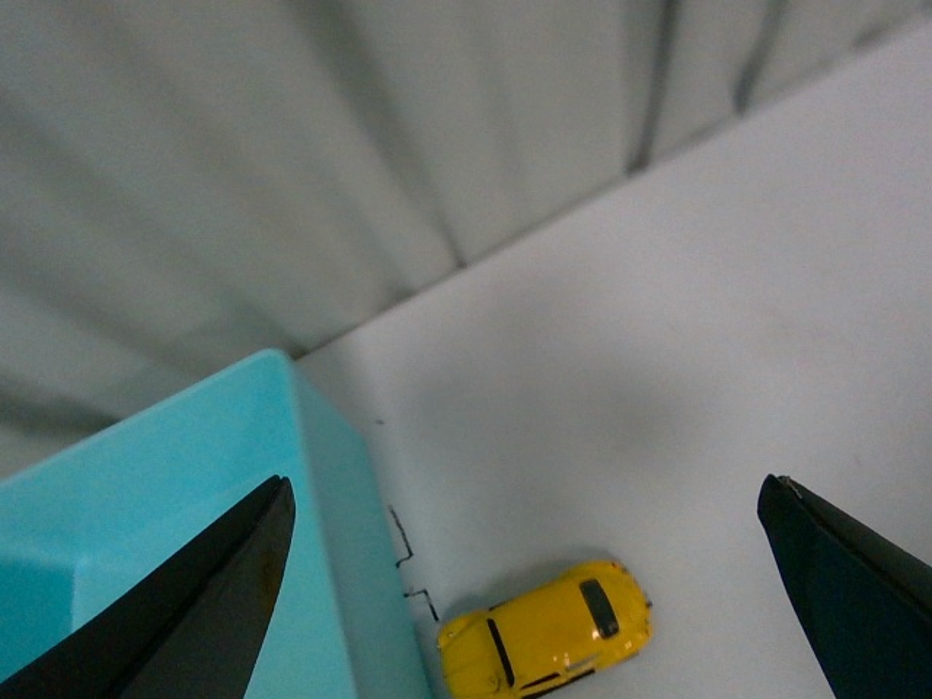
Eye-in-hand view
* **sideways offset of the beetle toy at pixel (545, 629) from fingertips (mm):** right by 27
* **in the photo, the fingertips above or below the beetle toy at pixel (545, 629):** above
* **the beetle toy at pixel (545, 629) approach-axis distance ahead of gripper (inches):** 3.4
